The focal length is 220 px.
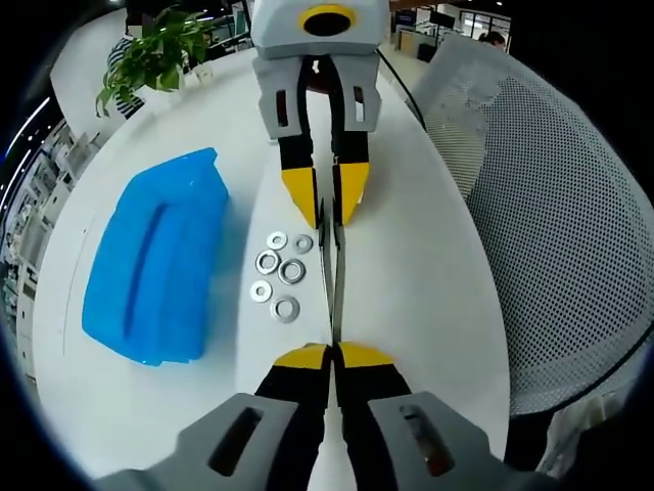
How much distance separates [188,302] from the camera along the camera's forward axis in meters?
0.115

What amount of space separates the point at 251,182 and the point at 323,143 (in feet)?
0.295

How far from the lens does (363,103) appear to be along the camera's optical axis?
0.394 ft

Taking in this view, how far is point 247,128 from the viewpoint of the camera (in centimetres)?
25.6

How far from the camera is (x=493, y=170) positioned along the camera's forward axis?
0.582 ft

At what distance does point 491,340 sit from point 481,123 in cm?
23.7

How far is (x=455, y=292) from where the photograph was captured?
0.135 m

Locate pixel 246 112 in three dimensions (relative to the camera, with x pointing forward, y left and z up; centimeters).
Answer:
(28.9, 14.2, 22.3)

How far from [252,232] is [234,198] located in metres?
0.049

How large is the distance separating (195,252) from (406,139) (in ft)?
0.797

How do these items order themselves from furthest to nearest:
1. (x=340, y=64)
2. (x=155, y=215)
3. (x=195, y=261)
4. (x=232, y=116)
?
(x=232, y=116) > (x=155, y=215) > (x=195, y=261) > (x=340, y=64)

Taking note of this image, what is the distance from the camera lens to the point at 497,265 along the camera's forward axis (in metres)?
0.162

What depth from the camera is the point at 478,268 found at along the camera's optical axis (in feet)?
0.466

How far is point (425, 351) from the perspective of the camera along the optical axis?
11.7 cm

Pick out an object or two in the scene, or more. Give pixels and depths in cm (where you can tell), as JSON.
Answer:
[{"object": "grey mesh chair", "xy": [551, 205]}, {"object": "tweezers", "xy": [339, 274], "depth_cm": 14.7}, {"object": "washers", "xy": [281, 273], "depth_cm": 14.7}]

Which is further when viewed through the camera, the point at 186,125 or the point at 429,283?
the point at 186,125

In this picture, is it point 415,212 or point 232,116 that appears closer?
point 415,212

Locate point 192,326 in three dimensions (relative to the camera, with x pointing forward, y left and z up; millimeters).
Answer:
(115, 93, -53)
